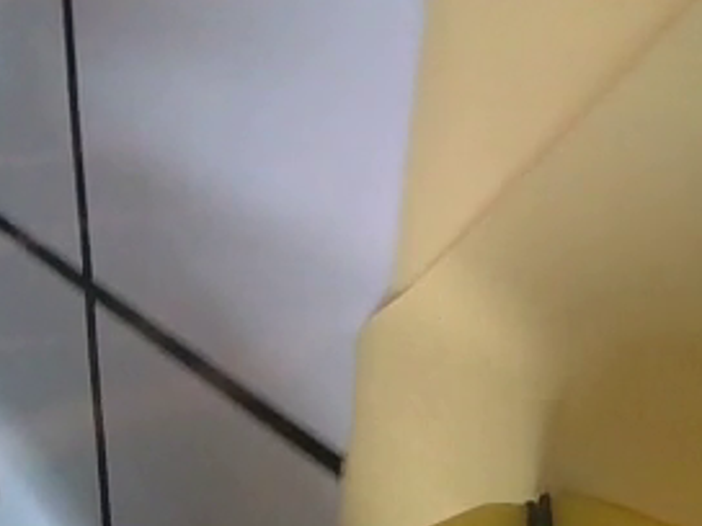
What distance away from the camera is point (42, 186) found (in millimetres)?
188

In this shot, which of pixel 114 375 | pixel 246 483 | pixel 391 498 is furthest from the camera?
pixel 114 375

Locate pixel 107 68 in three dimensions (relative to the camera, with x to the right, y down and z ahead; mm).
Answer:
(-36, -29, 157)

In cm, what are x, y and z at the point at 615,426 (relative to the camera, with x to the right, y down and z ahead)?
(2.3, 1.4, 8.7)

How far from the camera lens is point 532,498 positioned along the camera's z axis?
9.8 cm

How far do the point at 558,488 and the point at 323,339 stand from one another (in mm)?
38

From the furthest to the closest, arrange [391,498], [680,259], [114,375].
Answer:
[114,375]
[391,498]
[680,259]

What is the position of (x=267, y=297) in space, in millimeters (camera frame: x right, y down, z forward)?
(-10, 4, 132)

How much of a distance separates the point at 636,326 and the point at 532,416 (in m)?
0.017

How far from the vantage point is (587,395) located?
0.292 ft

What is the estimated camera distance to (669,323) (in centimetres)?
7.9

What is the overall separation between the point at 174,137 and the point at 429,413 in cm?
5.8

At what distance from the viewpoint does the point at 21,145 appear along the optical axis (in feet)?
0.632

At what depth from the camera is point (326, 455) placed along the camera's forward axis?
0.129 metres

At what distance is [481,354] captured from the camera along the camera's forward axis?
100 mm

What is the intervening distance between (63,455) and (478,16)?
147 mm

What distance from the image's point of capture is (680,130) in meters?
0.075

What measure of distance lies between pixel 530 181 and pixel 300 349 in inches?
1.89

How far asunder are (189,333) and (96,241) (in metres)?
0.030

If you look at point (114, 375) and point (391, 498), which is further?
point (114, 375)

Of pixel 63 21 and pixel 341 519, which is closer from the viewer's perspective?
pixel 341 519

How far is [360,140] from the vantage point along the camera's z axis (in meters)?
0.109

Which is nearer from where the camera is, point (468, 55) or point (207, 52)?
point (468, 55)
